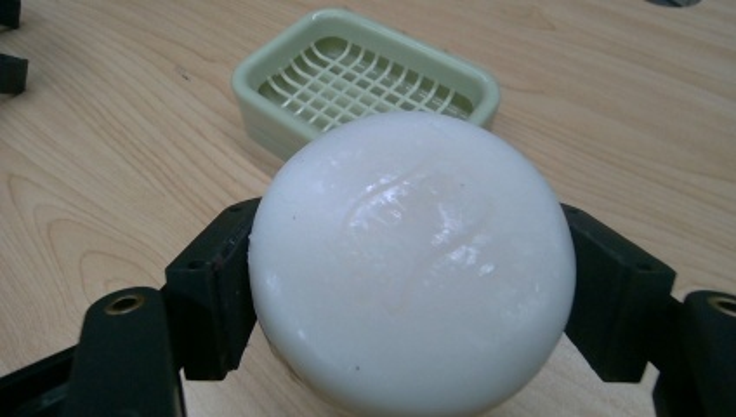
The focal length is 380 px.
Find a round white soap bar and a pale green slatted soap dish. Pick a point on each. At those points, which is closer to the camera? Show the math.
Round white soap bar: at (412, 256), depth ≈ 7.0 cm
Pale green slatted soap dish: at (341, 70), depth ≈ 21.6 cm
Compare the depths: 7.0 < 21.6
Closer: round white soap bar
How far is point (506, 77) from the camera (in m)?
0.229
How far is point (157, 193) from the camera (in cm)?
19.4
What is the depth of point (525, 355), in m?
0.066
